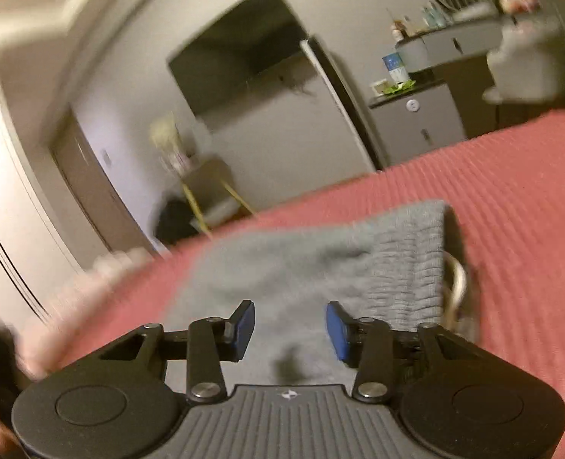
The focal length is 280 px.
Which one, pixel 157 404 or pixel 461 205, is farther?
pixel 461 205

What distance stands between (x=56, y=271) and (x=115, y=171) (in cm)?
129.8

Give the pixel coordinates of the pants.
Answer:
(305,271)

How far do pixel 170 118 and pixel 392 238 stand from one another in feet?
6.58

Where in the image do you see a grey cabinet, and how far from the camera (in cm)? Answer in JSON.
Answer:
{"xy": [418, 123], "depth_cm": 111.1}

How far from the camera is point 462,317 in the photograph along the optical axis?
0.563 ft

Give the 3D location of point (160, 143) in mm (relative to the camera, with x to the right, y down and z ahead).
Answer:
(-850, -604, 1797)

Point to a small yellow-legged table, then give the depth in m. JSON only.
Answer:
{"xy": [209, 188], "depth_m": 2.160}

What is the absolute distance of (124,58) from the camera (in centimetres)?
175.4

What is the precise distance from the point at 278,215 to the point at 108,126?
2.40 meters

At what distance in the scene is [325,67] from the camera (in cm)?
126.4

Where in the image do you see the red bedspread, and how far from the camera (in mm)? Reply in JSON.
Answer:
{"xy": [513, 210], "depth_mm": 224}

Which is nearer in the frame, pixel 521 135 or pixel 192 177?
pixel 521 135

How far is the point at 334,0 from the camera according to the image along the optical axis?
1180 millimetres

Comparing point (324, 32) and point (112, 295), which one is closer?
point (112, 295)

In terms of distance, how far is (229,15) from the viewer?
139.4 cm

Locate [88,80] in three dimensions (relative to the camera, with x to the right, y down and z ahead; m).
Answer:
(-1.827, -1.420, 1.934)

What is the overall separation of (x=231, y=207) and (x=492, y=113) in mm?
1704

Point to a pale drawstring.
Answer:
(457, 282)

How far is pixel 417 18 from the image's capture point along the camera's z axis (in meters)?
1.06

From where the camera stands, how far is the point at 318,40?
121.7 centimetres

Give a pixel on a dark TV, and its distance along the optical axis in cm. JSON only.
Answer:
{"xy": [240, 52], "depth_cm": 150.9}

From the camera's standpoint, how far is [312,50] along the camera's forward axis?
123.2 centimetres
